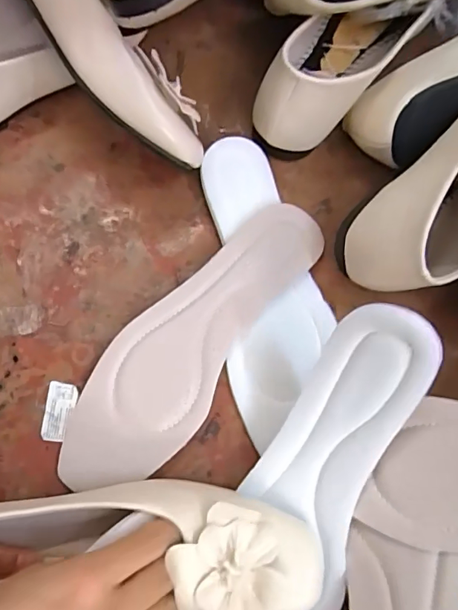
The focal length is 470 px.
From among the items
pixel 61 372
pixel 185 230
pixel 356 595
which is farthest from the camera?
pixel 185 230

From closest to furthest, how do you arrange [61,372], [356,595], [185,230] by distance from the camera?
[356,595], [61,372], [185,230]

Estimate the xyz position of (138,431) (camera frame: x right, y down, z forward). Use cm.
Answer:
(-6.2, 8.6, 30.1)

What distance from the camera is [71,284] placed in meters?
0.341

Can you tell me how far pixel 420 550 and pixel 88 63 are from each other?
34.8cm

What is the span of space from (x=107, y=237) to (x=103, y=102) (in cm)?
9.1

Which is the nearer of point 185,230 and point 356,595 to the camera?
point 356,595

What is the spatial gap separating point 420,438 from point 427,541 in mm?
55

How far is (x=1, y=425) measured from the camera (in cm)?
29.8

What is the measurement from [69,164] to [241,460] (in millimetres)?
262

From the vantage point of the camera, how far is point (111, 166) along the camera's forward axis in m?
0.376

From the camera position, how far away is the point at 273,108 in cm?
35.6

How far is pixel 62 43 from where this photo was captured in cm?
31.1

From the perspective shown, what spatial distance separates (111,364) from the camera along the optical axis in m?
0.315

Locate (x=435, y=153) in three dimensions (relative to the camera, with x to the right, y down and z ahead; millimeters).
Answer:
(131, -95, 335)

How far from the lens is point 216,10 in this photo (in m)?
0.432

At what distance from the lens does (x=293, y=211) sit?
36.5 cm

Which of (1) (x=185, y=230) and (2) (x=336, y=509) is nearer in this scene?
(2) (x=336, y=509)

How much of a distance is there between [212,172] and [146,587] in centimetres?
28.2

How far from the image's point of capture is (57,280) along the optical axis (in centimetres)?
33.9

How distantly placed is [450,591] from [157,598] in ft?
0.504

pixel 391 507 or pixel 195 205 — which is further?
pixel 195 205

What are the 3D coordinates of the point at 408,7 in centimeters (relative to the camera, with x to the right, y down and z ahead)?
(13.4, -22.7, 40.8)
